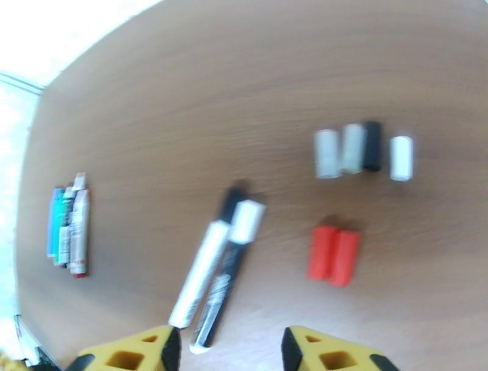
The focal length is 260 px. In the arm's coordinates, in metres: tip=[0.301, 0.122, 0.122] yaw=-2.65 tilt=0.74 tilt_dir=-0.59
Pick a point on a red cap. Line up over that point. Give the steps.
Red cap: pixel (324, 236)
Spot straight below the gripper: (298, 288)
Offset right in the picture ≈ 0.023 m
Offset up in the picture ≈ 0.040 m
Picture right, in the arm's axes = (cos(yaw), sin(yaw)) = (cos(-2.65), sin(-2.65)) = (-0.882, -0.472)
Picture up, in the arm's axes = (-sin(yaw), cos(yaw)) = (0.472, -0.882)
Move = offset right × picture right + offset up × picture up = 0.023 × (-0.882, -0.472) + 0.040 × (0.472, -0.882) = (-0.001, -0.046) m
Target = tip + move = (0.301, 0.122) + (-0.001, -0.046) = (0.300, 0.076) m
Distance to move = √((-0.001)² + (-0.046)²) = 0.046 m
Lined up already (within 0.02 m)? 0.046 ≥ 0.02, so no
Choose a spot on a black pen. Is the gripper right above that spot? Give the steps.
Black pen: pixel (249, 212)
Spot straight below the gripper: (298, 288)
Offset right in the picture ≈ -0.035 m
Offset up in the picture ≈ 0.062 m
Picture right, in the arm's axes = (cos(yaw), sin(yaw)) = (cos(-2.65), sin(-2.65)) = (-0.882, -0.472)
Picture up, in the arm's axes = (-sin(yaw), cos(yaw)) = (0.472, -0.882)
Move = offset right × picture right + offset up × picture up = -0.035 × (-0.882, -0.472) + 0.062 × (0.472, -0.882) = (0.060, -0.038) m
Target = tip + move = (0.301, 0.122) + (0.060, -0.038) = (0.361, 0.084) m
Distance to move = √(0.060² + (-0.038)²) = 0.071 m
Lined up (within 0.02 m)? 0.071 ≥ 0.02, so no
